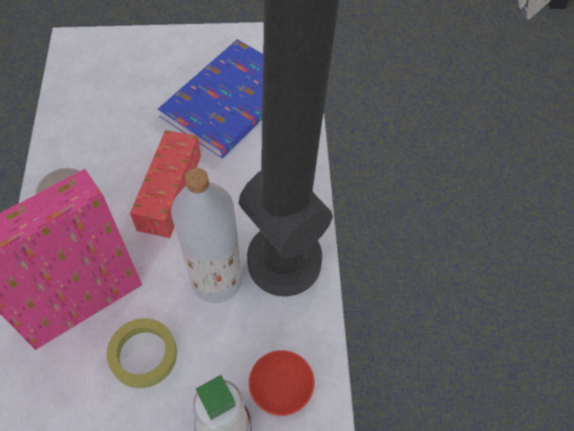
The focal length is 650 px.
<question>In this picture, how far from the camera is the box at pixel <164, 183>?
(a) 1608 millimetres (b) 1130 millimetres (c) 2288 millimetres (d) 3256 millimetres</question>
<answer>(b)</answer>
<question>How far does point <431, 201> lie from the point of view of this shot?
(a) 2043 millimetres (b) 1038 millimetres</question>
<answer>(a)</answer>
<question>What's the depth of the block at pixel <215, 397> in this frame?
(a) 810 millimetres (b) 418 millimetres</question>
<answer>(a)</answer>
<question>Estimate depth: point <357, 405>.
(a) 870 millimetres (b) 3377 millimetres (c) 1714 millimetres (d) 441 millimetres</question>
<answer>(c)</answer>
<question>How big is the depth gap between point <515, 99> and point <238, 382>?
(a) 1247 millimetres (b) 778 millimetres</question>
<answer>(a)</answer>
<question>What's the 3D distance the block at pixel <215, 397> to point <176, 146>?
(a) 297 millimetres (b) 516 millimetres</question>
<answer>(b)</answer>
<question>Which has the larger distance to the camera, point <176, 146> or point <299, 30>?
(a) point <299, 30> (b) point <176, 146></question>
<answer>(b)</answer>
<question>Range to point <494, 427>?
(a) 2871 millimetres (b) 1688 millimetres (c) 8311 millimetres (d) 4885 millimetres</question>
<answer>(b)</answer>
